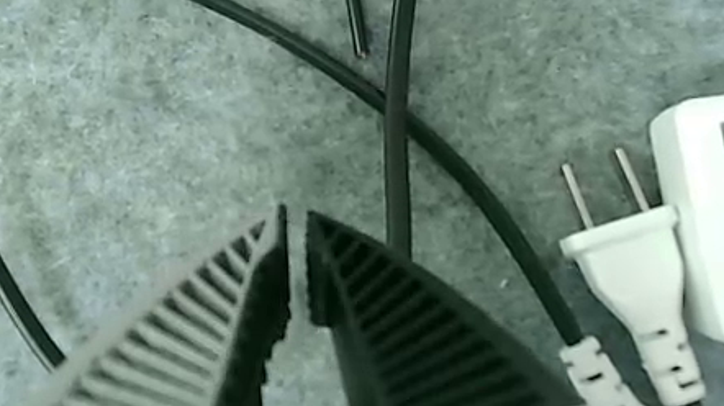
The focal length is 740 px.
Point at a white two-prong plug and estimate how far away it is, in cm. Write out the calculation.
Position in the image: (629, 261)
Endpoints: (591, 287), (683, 272)
Apparent span = √((683 - 591)² + (287 - 272)²) = 93 px
Actual span ≈ 1.8 cm
Distance from the camera = focal length × actual span / apparent span = 740 × 1.8 / 93 = 14.3 cm
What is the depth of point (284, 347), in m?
0.154
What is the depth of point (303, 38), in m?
0.164
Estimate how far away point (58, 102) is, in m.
0.165
